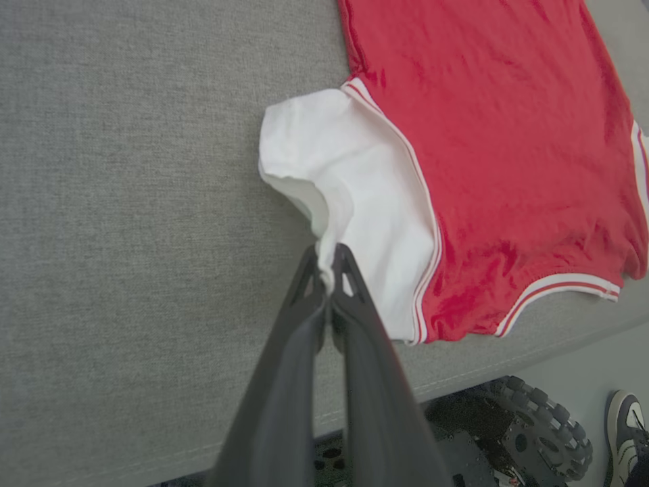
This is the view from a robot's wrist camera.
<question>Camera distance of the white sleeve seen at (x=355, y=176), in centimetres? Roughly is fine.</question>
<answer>17cm from the camera.</answer>
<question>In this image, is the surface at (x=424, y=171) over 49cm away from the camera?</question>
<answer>No.</answer>
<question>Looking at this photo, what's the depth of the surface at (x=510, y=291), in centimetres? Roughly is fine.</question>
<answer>Depth: 23cm.</answer>
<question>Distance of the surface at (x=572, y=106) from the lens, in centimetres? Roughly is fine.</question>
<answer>That's 29cm.</answer>
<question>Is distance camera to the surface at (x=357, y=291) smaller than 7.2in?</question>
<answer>Yes.</answer>
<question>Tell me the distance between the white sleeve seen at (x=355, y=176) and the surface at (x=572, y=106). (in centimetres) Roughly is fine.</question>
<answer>It comes to 25cm.</answer>
